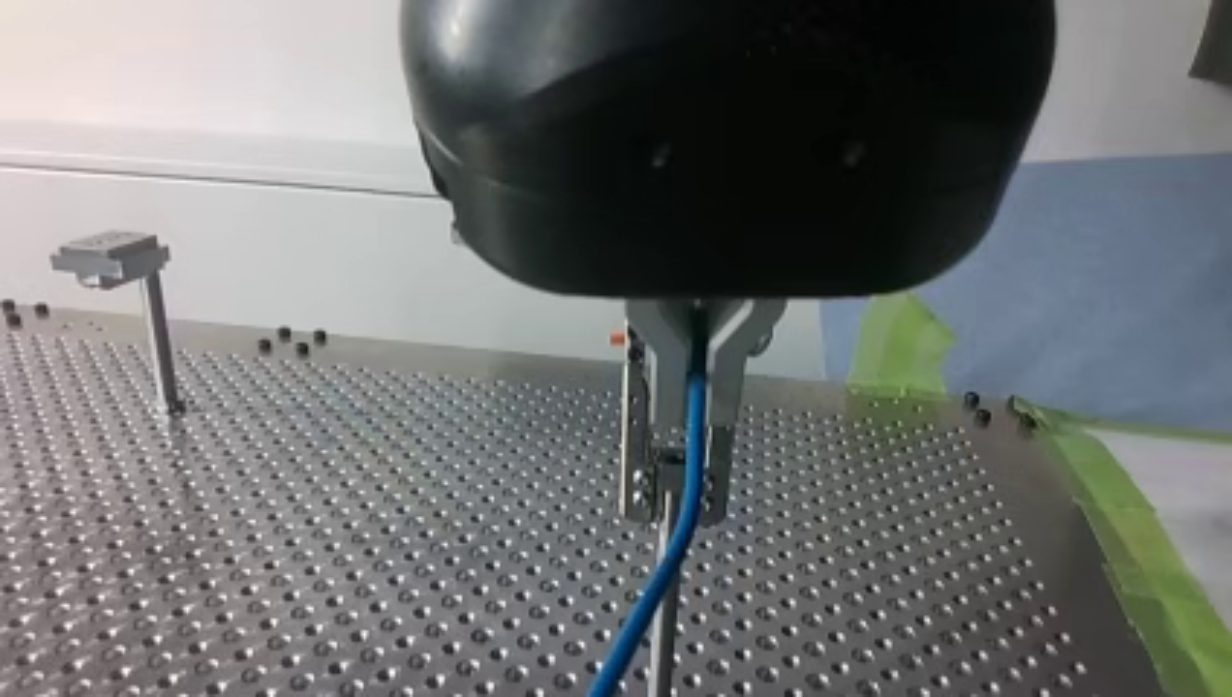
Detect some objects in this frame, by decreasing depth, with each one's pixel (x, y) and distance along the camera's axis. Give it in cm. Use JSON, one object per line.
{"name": "blue sheet", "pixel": [1102, 288], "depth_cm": 84.1}
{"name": "green tape", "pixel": [902, 349], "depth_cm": 67.2}
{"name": "metal post", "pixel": [152, 294], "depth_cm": 53.5}
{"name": "metal post", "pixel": [663, 625], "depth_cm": 28.3}

